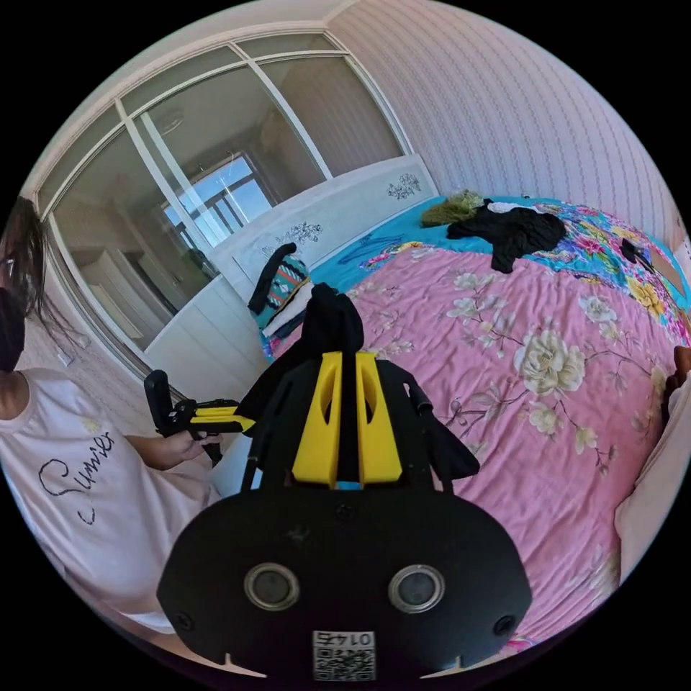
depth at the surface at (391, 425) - 7.4cm
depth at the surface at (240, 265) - 113.0cm
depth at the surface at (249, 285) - 120.4cm
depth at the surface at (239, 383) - 155.3cm
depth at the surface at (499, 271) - 57.7cm
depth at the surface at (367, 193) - 130.5cm
